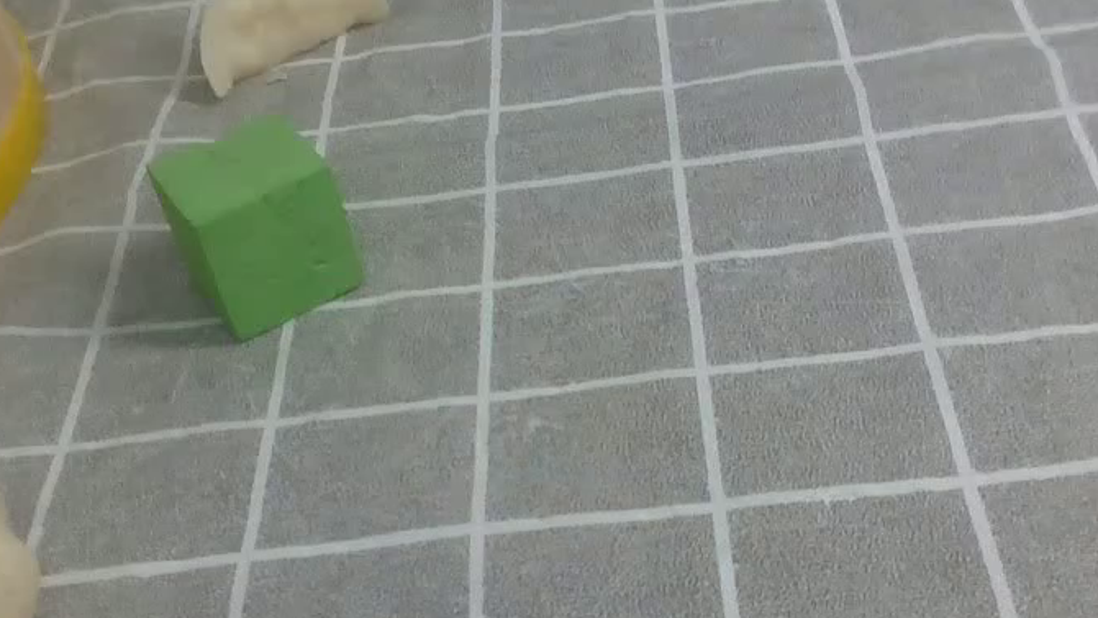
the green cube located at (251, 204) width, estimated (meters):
0.038
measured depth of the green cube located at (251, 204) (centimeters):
33.7
